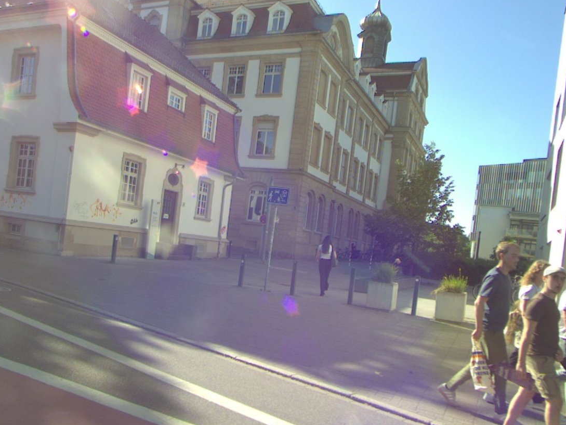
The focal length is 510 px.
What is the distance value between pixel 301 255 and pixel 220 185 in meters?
13.1

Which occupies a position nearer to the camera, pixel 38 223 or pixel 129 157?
pixel 38 223

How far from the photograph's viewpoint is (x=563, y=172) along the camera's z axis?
19.9 m

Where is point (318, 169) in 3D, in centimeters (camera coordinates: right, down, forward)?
(254, -305, 3940)

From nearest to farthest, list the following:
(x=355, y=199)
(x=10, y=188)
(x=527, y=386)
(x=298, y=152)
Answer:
(x=527, y=386) < (x=10, y=188) < (x=298, y=152) < (x=355, y=199)

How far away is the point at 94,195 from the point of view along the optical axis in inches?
687

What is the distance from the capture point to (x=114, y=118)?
18.0m

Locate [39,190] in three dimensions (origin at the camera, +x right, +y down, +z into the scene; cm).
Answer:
(-842, -74, 1694)

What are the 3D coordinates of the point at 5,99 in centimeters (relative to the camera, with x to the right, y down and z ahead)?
(-1008, -400, 1791)

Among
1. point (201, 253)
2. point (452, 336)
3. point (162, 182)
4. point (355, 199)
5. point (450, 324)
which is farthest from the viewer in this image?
point (355, 199)

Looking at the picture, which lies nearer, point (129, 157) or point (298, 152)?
point (129, 157)

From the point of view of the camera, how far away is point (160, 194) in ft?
69.2

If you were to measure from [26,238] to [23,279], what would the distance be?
19.7 feet

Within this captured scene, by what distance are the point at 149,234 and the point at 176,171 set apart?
3.34m

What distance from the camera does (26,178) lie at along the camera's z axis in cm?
1736

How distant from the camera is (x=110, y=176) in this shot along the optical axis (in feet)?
59.5

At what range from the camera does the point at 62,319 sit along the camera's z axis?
7935 millimetres

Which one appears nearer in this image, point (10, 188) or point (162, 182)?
point (10, 188)

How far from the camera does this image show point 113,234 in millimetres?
18353

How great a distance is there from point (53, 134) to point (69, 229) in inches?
128

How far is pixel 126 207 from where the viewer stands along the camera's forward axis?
18996 millimetres

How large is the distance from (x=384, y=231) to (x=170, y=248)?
1177 centimetres

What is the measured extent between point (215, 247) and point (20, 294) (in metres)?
16.0
